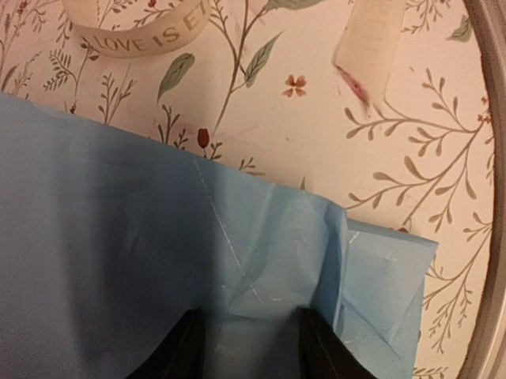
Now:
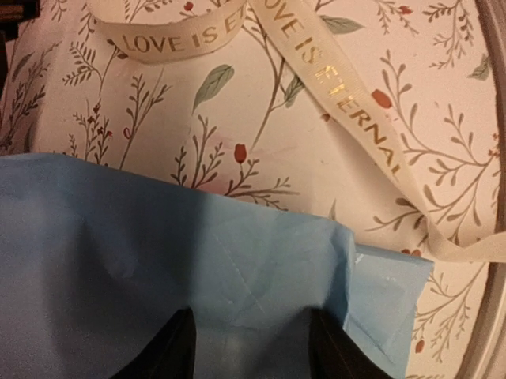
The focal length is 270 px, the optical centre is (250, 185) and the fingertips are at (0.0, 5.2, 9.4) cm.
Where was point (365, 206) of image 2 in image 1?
[338, 182]
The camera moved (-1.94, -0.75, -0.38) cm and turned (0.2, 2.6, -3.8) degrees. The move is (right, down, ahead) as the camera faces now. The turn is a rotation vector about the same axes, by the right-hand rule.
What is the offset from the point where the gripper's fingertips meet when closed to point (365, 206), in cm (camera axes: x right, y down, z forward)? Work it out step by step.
Same point in image 1: (338, 182)
Lens distortion: too large to triangulate
Depth by eye: about 11.0 cm
Right of the camera: about 5.0 cm
Down from the camera: about 0.9 cm
Offset = (right, down, depth) - fingertips = (5.0, 0.9, 11.0) - (0.0, 5.2, 9.4) = (5.0, -4.3, 1.6) cm
Is that point where the fingertips would close? no
